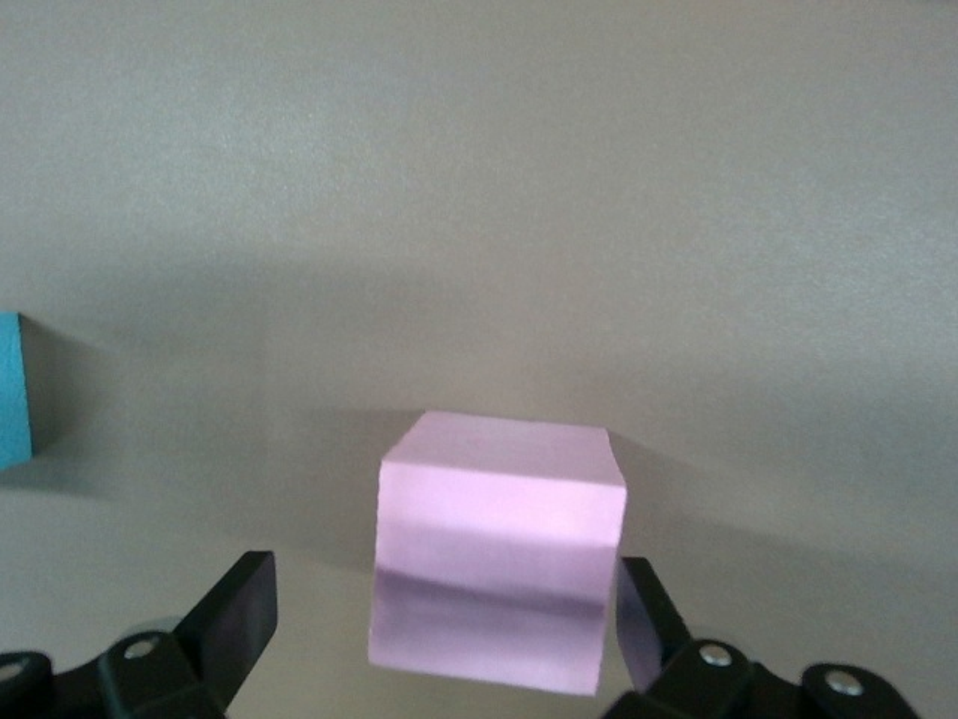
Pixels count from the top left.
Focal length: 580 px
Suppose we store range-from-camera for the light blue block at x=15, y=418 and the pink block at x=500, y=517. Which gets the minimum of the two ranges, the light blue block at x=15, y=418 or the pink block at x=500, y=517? the pink block
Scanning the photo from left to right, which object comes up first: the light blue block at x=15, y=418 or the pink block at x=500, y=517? the light blue block
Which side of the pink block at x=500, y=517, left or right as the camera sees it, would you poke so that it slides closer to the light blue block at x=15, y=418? right
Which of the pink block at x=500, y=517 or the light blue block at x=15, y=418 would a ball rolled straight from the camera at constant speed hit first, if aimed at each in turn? the pink block
